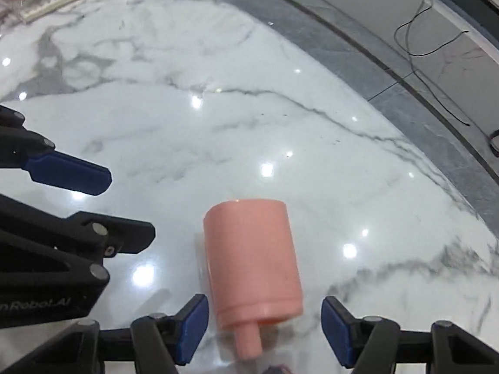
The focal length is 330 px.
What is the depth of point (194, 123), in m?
0.278
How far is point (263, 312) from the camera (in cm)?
17.1
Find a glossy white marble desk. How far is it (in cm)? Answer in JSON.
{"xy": [193, 137], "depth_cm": 27.0}
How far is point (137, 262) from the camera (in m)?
0.214
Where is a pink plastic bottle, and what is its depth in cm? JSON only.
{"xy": [252, 264], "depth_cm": 18.0}
